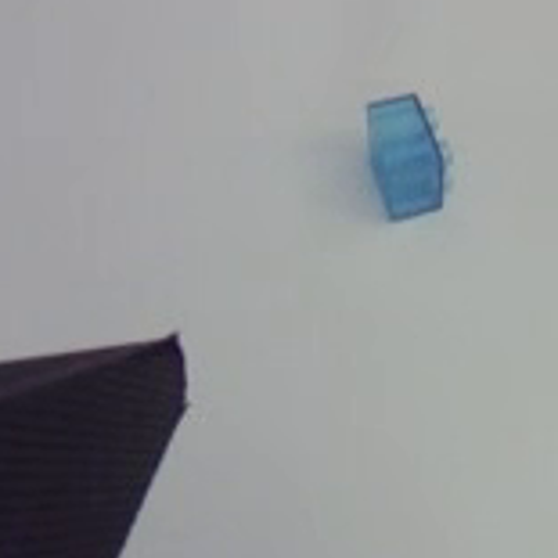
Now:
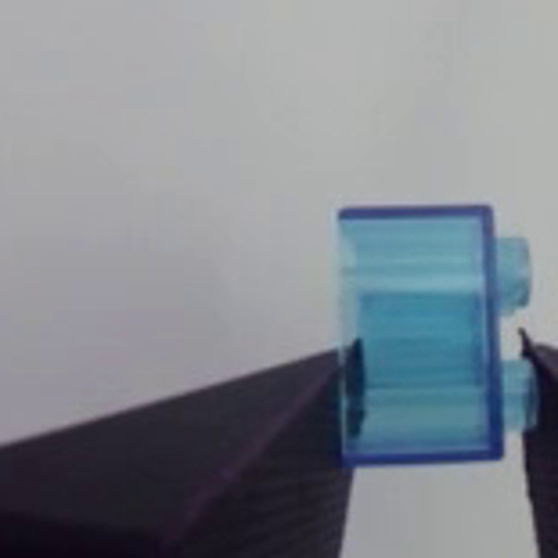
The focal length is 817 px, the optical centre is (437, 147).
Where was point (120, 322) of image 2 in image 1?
[171, 201]
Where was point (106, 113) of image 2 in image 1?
[153, 92]
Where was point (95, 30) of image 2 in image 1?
[140, 51]
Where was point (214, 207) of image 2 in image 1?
[230, 132]
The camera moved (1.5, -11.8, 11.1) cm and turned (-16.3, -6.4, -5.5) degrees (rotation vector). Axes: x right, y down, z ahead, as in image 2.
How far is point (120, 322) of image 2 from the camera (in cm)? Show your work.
Same point in image 1: (171, 201)
Lens distortion: too large to triangulate
Depth by eye ≈ 19.1 cm
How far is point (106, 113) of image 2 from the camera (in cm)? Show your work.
Same point in image 1: (153, 92)
Lens distortion: too large to triangulate
Depth by eye ≈ 21.2 cm
